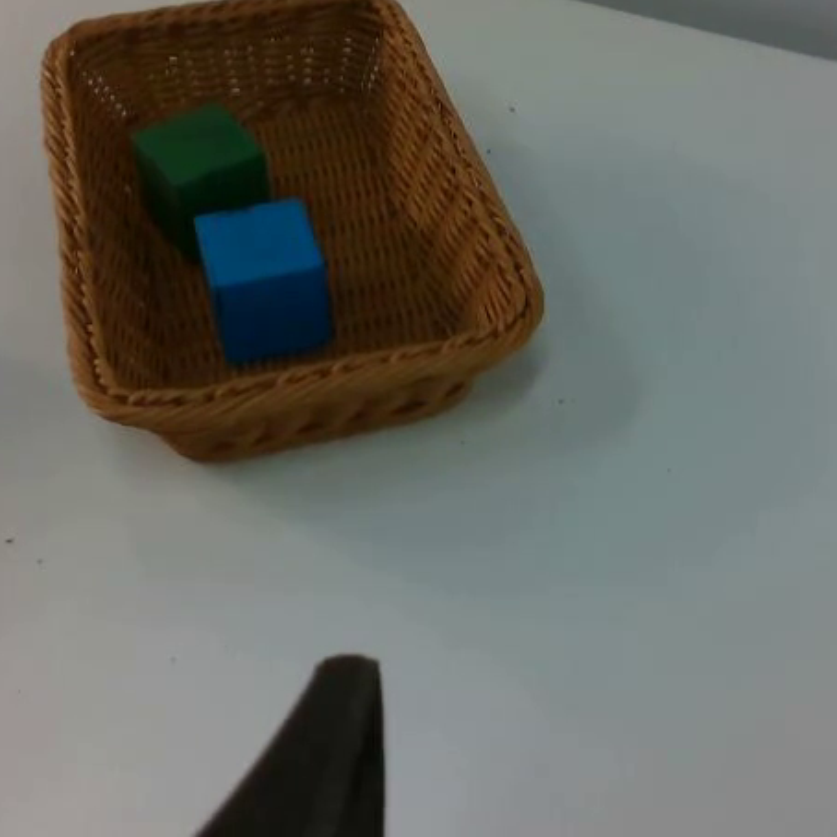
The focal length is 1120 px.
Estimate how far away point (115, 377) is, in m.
0.45
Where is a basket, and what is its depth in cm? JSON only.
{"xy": [305, 404], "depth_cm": 45.3}
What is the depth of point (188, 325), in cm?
54.4
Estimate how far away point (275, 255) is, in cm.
49.9
